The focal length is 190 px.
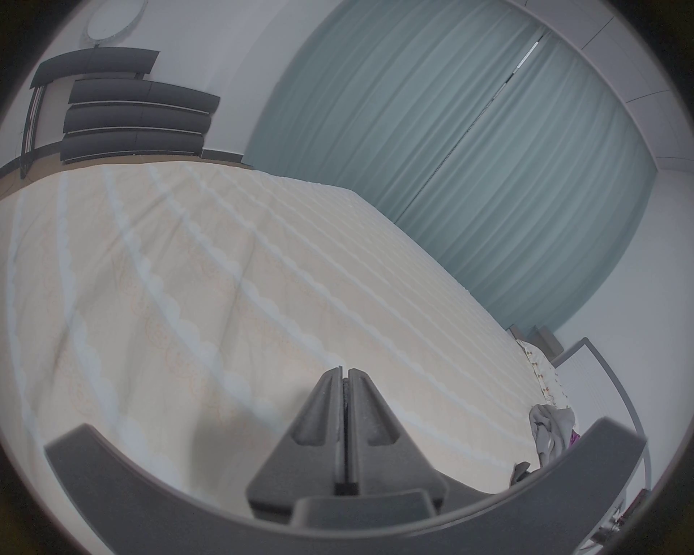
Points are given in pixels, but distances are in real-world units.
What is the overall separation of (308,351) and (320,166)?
156.0cm

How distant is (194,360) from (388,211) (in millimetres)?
1371

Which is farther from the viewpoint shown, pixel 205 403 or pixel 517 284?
pixel 517 284

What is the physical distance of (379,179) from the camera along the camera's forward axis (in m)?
1.25

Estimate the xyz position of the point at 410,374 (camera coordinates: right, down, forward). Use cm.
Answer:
(8.4, 12.7, 22.4)

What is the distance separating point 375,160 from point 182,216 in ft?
4.43

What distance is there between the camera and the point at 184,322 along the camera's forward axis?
0.12 metres

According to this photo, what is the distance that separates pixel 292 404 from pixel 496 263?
1.51 metres

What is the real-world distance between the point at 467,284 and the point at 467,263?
16.6cm

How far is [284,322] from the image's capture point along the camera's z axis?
17.8 cm

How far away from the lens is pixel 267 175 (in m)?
0.46

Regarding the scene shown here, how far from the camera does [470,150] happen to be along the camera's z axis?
0.94 meters

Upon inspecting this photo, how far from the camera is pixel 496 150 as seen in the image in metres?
0.87

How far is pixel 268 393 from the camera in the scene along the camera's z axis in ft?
0.40

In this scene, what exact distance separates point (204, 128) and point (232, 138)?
1.046 feet

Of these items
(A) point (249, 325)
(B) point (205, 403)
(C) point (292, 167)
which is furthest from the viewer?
(C) point (292, 167)

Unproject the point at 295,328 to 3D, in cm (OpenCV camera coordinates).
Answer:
(-5.1, 5.1, 18.0)

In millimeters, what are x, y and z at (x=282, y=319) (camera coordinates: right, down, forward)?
(-63, 41, 179)

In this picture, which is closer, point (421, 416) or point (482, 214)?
point (421, 416)

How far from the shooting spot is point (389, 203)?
1.28m

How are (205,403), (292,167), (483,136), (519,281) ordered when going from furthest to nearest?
(292,167) > (519,281) > (483,136) > (205,403)

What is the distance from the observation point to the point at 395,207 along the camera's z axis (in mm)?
1271

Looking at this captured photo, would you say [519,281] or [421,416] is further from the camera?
[519,281]
